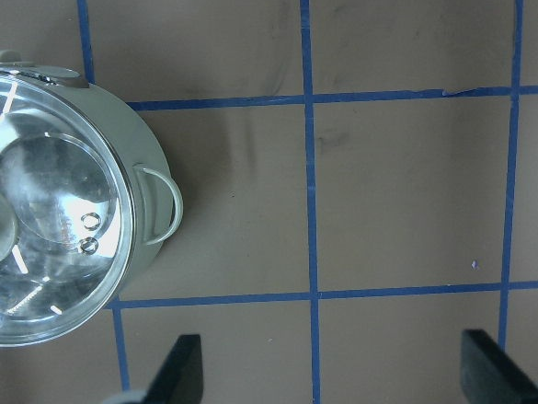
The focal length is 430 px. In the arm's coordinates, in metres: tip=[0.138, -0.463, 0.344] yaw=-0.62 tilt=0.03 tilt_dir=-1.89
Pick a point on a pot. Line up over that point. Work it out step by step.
Pot: pixel (90, 197)
Where the gripper would land: (304, 195)
Error right in the picture ~ -0.222 m
Error up in the picture ~ 0.012 m
Picture right, in the arm's axes = (cos(yaw), sin(yaw)) = (cos(-0.62), sin(-0.62)) = (0.814, -0.581)
Picture up, in the arm's axes = (-sin(yaw), cos(yaw)) = (0.581, 0.814)
Move = error right * picture right + error up * picture up = -0.222 * (0.814, -0.581) + 0.012 * (0.581, 0.814) = (-0.174, 0.139) m
Goal = tip + move = (0.138, -0.463) + (-0.174, 0.139) = (-0.036, -0.324) m
Distance to move = sqrt((-0.174)**2 + 0.139**2) = 0.223 m
Lined up to begin with (within 0.02 m)? 0.223 >= 0.02, so no
